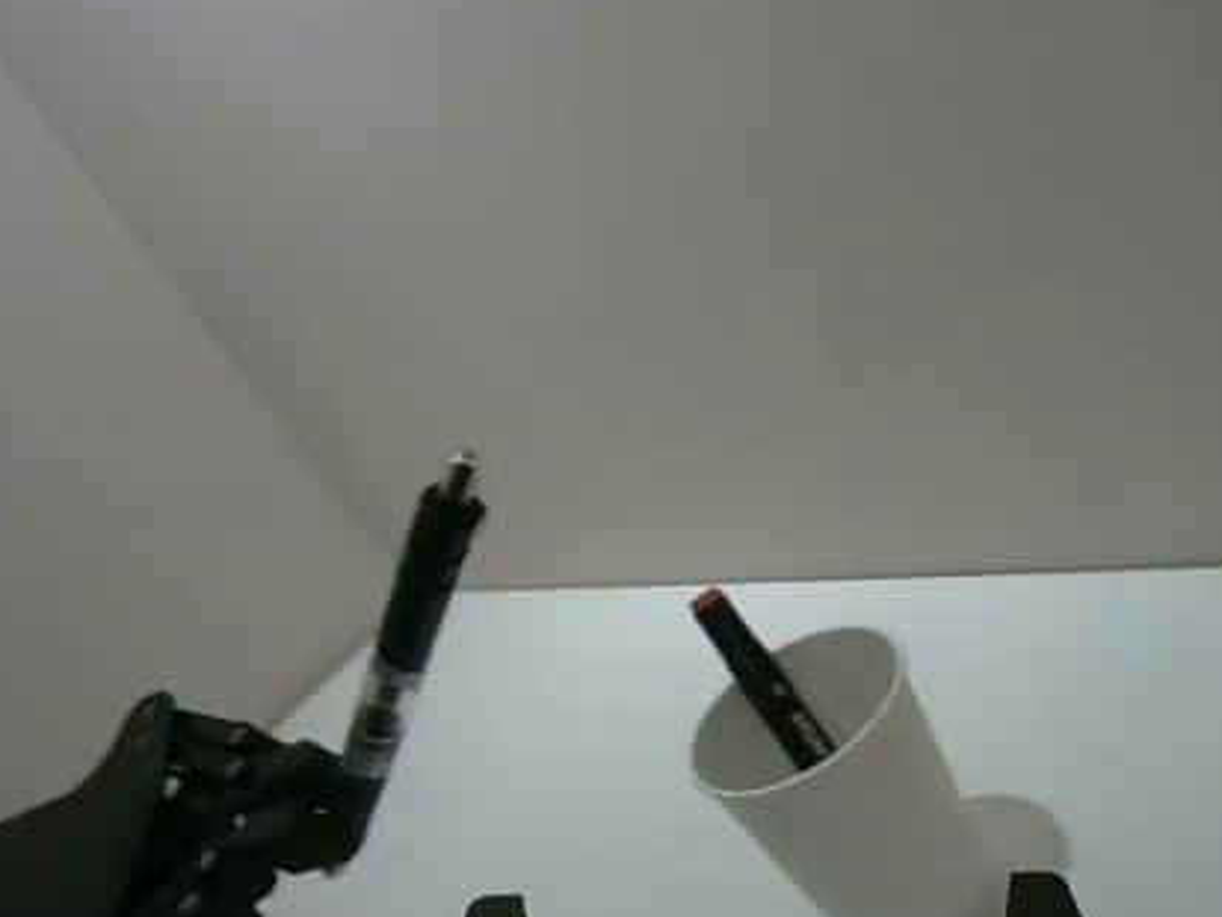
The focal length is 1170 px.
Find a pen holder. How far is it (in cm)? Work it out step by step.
Location: (868, 826)
Edges: (770, 856), (947, 775)
Size in the image = sqrt((947 - 770)^2 + (856 - 775)^2) = 195 px
Actual size: about 7.0 cm
Distance = focal length * actual size / size in the image = 1170 * 7.0 / 195 = 42.0 cm
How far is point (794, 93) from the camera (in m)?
0.518
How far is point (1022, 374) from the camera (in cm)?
54.9
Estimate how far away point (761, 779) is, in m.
0.449
